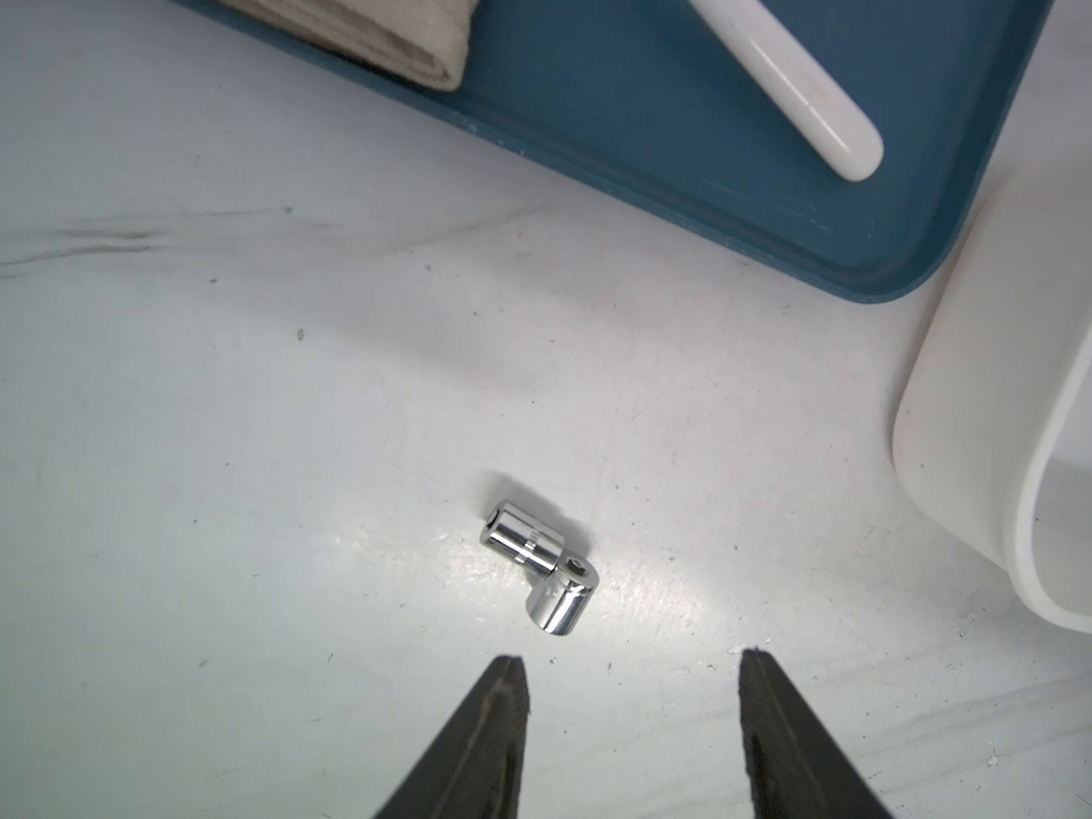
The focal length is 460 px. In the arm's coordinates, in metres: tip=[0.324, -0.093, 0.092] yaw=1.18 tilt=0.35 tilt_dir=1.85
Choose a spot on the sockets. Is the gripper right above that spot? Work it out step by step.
Sockets: pixel (542, 570)
Going straight down, the gripper lands at: (557, 503)
Error right in the picture ≈ -0.007 m
Error up in the picture ≈ -0.016 m
Picture right, in the arm's axes = (cos(yaw), sin(yaw)) = (cos(1.18), sin(1.18)) = (0.381, 0.925)
Picture up, in the arm's axes = (-sin(yaw), cos(yaw)) = (-0.925, 0.381)
Move = error right × picture right + error up × picture up = -0.007 × (0.381, 0.925) + (-0.016) × (-0.925, 0.381) = (0.012, -0.013) m
Goal = tip + move = (0.324, -0.093) + (0.012, -0.013) = (0.336, -0.106) m
Length of the move = √(0.012² + (-0.013)²) = 0.018 m
Lined up (within 0.02 m)? 0.018 < 0.02, so yes
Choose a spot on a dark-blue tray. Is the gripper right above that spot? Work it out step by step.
Dark-blue tray: pixel (651, 127)
Going straight down, the gripper lands at: (557, 503)
Error right in the picture ≈ 0.033 m
Error up in the picture ≈ 0.115 m
Picture right, in the arm's axes = (cos(yaw), sin(yaw)) = (cos(1.18), sin(1.18)) = (0.381, 0.925)
Picture up, in the arm's axes = (-sin(yaw), cos(yaw)) = (-0.925, 0.381)
Move = error right × picture right + error up × picture up = 0.033 × (0.381, 0.925) + 0.115 × (-0.925, 0.381) = (-0.094, 0.074) m
Goal = tip + move = (0.324, -0.093) + (-0.094, 0.074) = (0.230, -0.019) m
Length of the move = √((-0.094)² + 0.074²) = 0.120 m
Lined up (within 0.02 m)? 0.120 ≥ 0.02, so no
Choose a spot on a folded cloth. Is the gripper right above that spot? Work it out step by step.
Folded cloth: pixel (382, 43)
Going straight down, the gripper lands at: (557, 503)
Error right in the picture ≈ -0.039 m
Error up in the picture ≈ 0.123 m
Picture right, in the arm's axes = (cos(yaw), sin(yaw)) = (cos(1.18), sin(1.18)) = (0.381, 0.925)
Picture up, in the arm's axes = (-sin(yaw), cos(yaw)) = (-0.925, 0.381)
Move = error right × picture right + error up × picture up = -0.039 × (0.381, 0.925) + 0.123 × (-0.925, 0.381) = (-0.129, 0.011) m
Goal = tip + move = (0.324, -0.093) + (-0.129, 0.011) = (0.195, -0.082) m
Length of the move = √((-0.129)² + 0.011²) = 0.129 m
Lined up (within 0.02 m)? 0.129 ≥ 0.02, so no
